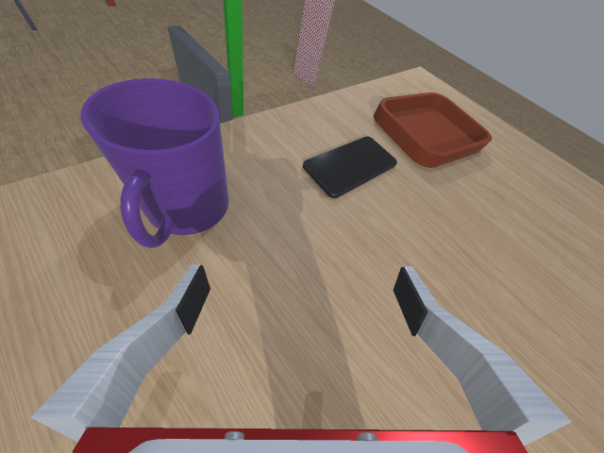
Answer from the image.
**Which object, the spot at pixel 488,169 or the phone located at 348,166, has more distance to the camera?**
The spot at pixel 488,169 is further away.

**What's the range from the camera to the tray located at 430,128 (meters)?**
It's roughly 0.434 meters from the lens.

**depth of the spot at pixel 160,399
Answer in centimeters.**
Roughly 16.0 centimeters from the viewpoint.

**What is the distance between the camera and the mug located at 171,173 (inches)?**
Somewhere near 6.2 inches.

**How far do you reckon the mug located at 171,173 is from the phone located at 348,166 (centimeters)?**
Looks like 23.2 centimeters.

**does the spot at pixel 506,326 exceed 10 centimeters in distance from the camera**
yes

